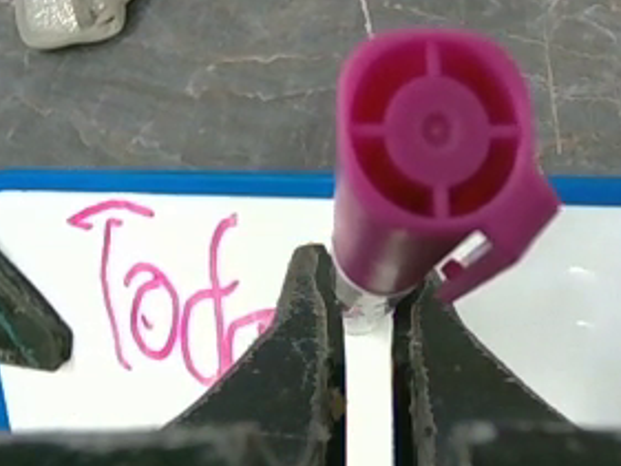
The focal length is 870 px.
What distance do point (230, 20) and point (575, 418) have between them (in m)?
0.41

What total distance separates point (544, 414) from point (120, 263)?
0.555ft

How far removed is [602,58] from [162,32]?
0.783 ft

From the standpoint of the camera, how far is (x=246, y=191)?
0.710 feet

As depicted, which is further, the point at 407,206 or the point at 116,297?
the point at 116,297

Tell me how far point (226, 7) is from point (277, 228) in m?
0.28

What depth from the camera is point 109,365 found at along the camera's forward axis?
24.7 cm

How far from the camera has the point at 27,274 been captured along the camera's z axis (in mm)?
249

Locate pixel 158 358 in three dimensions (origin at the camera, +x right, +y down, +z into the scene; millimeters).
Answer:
(-40, 33, 240)

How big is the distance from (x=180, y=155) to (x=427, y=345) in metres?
0.35

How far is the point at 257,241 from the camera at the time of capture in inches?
8.50

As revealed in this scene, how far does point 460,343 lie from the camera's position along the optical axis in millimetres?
101

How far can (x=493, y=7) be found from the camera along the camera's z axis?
393 mm

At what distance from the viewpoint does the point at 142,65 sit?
471 mm

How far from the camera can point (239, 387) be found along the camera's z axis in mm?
91

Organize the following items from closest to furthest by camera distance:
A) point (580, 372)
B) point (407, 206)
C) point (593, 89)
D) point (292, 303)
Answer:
point (407, 206), point (292, 303), point (580, 372), point (593, 89)

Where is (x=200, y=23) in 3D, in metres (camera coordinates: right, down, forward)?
(-0.059, -0.114, 0.466)

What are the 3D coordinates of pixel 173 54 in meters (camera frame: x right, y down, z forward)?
(-0.073, -0.096, 0.465)

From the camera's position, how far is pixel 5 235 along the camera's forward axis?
24.8cm

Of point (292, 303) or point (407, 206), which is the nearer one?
point (407, 206)

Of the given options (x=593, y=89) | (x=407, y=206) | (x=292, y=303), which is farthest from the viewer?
(x=593, y=89)

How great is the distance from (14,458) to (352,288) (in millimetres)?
69

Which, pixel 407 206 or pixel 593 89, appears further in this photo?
pixel 593 89
